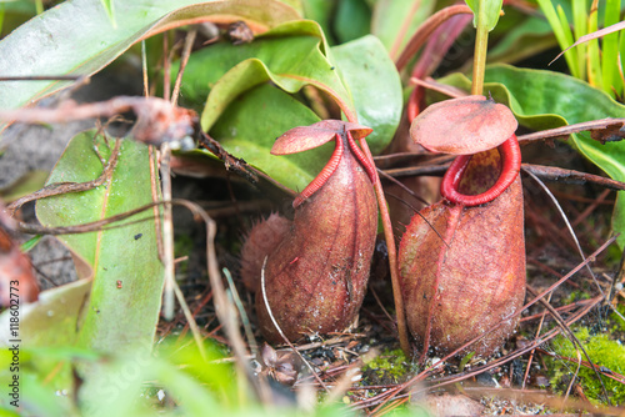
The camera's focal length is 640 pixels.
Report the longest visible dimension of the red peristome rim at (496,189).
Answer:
About 34 millimetres, I think.
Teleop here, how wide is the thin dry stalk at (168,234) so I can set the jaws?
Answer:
It measures about 3 millimetres.
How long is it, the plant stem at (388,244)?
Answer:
Somewhere around 112 millimetres.
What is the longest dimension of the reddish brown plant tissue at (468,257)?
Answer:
Approximately 101 millimetres.
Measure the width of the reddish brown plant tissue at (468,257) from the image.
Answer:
About 50 millimetres across.
